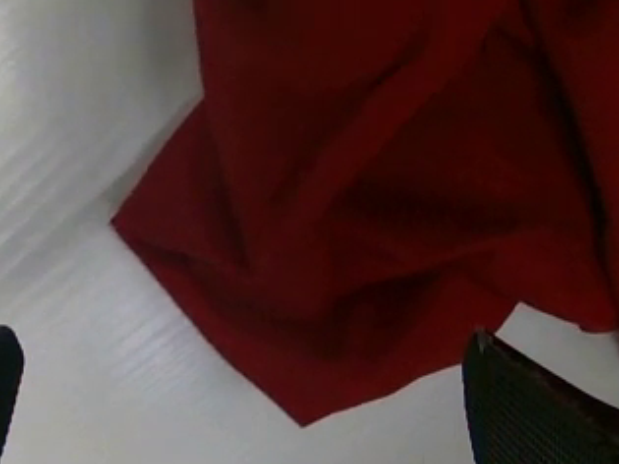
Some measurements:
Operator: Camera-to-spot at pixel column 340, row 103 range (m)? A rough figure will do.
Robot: 0.20 m.
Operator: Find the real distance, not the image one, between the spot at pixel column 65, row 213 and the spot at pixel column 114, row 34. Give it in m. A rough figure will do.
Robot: 0.05 m.
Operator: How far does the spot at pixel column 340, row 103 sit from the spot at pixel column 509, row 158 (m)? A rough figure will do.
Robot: 0.06 m.
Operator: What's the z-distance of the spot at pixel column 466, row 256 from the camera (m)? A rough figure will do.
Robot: 0.23 m.
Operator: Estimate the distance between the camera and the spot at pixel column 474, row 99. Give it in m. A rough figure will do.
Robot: 0.23 m.
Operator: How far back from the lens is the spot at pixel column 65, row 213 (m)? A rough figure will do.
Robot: 0.22 m.
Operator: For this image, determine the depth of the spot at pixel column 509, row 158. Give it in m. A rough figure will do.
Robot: 0.23 m.
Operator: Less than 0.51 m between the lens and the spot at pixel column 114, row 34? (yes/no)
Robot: Yes.
